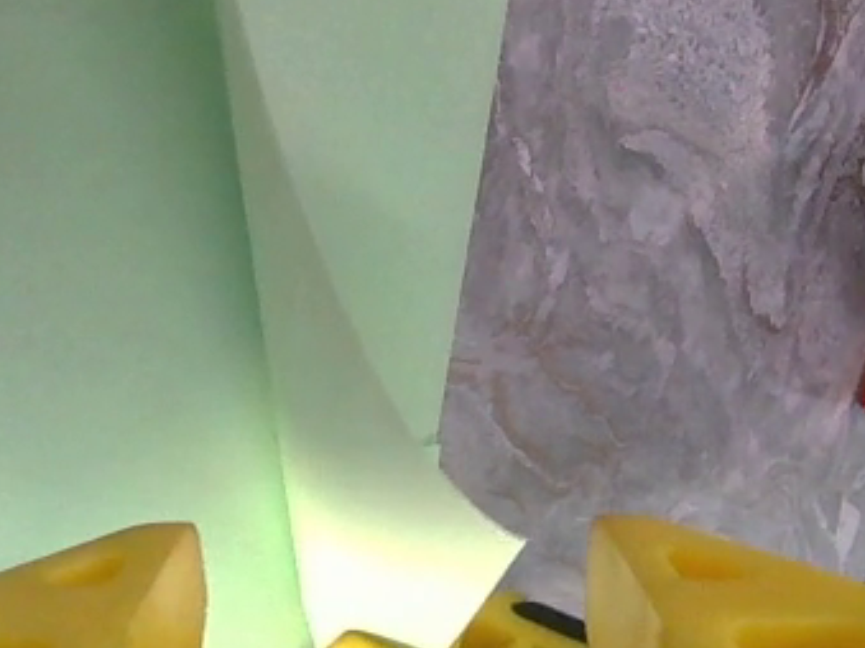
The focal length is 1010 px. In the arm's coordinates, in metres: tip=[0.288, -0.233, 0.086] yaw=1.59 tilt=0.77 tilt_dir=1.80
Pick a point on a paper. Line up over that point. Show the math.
Paper: pixel (159, 246)
Where the gripper would land: (45, 332)
Error right in the image: about 0.019 m
Error up in the image: about 0.009 m
Image right, in the arm's axes = (cos(yaw), sin(yaw)) = (cos(1.59), sin(1.59)) = (-0.019, 1.000)
Image up, in the arm's axes = (-sin(yaw), cos(yaw)) = (-1.000, -0.019)
Move = error right * image right + error up * image up = 0.019 * (-0.019, 1.000) + 0.009 * (-1.000, -0.019) = (-0.009, 0.019) m
Goal = tip + move = (0.288, -0.233) + (-0.009, 0.019) = (0.279, -0.214) m
Length of the move = sqrt((-0.009)^2 + 0.019^2) = 0.021 m
Already lined up (within 0.02 m)? 0.021 >= 0.02, so no
